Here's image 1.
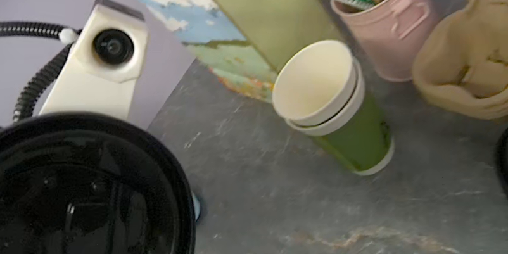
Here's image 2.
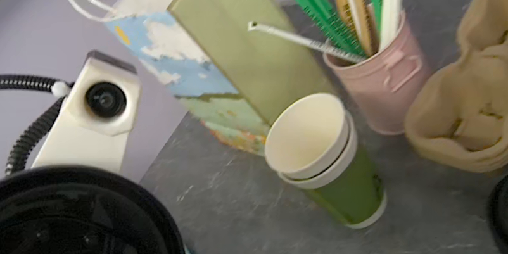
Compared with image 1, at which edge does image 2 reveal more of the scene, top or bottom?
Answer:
top
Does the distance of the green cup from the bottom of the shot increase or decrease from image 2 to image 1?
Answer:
increase
